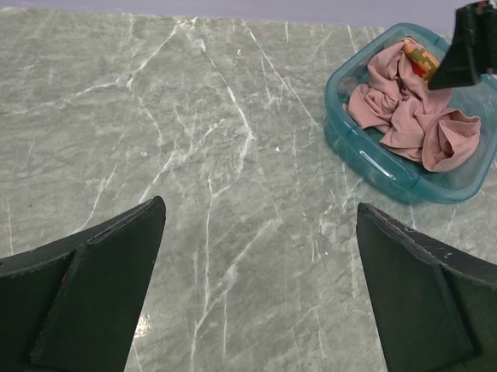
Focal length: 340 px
Q: Moving sideways at a steady speed, the translucent teal plastic bin at x=396, y=175 would exit the picture slowest by heading which way, right or left?
(A) left (B) right
A: A
Q: Would the translucent teal plastic bin at x=396, y=175 have to move leftward in the picture to reach its centre?
(A) yes (B) no
A: A
